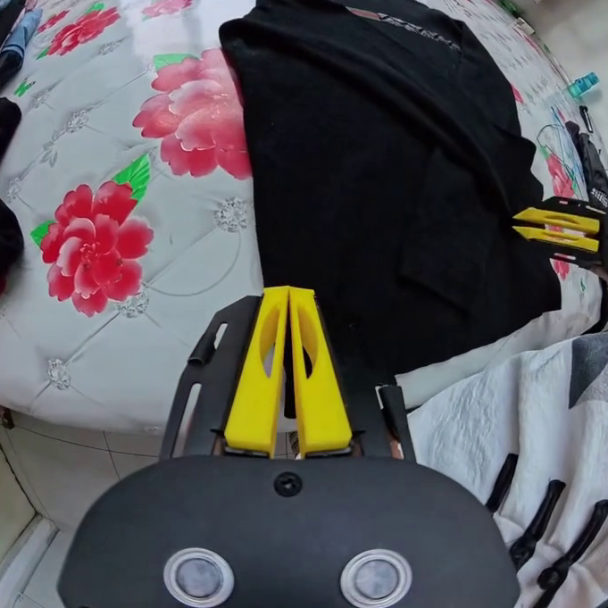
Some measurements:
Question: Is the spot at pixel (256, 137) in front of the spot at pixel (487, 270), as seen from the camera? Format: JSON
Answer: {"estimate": true}

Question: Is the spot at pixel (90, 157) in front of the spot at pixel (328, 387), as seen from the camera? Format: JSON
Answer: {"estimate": false}

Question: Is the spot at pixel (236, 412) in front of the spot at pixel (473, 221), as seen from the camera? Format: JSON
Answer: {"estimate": true}

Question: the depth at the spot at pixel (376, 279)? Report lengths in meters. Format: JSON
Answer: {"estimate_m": 0.217}

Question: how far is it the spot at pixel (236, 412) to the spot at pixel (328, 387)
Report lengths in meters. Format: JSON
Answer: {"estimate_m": 0.030}

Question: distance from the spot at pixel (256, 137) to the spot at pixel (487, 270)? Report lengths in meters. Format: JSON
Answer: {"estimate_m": 0.290}

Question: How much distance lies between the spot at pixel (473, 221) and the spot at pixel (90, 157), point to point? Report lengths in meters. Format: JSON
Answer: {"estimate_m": 0.413}

